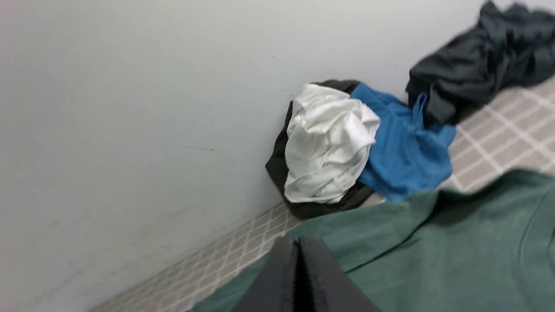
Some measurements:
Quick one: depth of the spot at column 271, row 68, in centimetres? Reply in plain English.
Its depth is about 74.1 cm.
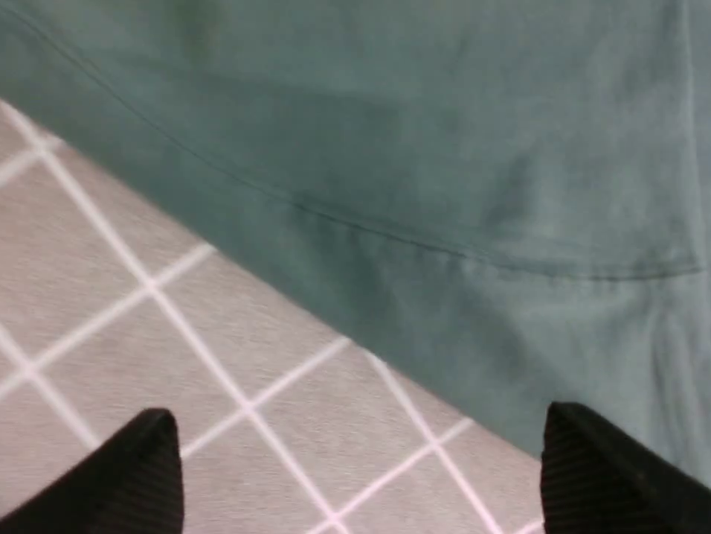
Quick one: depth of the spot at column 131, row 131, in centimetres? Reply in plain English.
Its depth is about 18.8 cm.
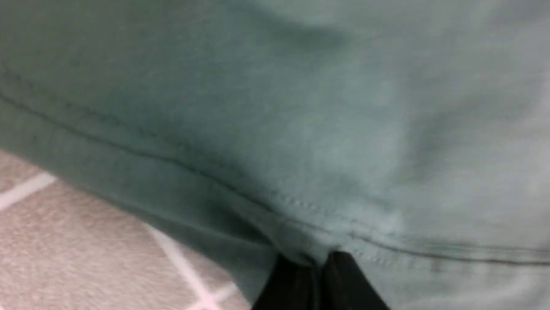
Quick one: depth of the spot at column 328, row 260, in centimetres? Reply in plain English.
Its depth is about 10.8 cm.
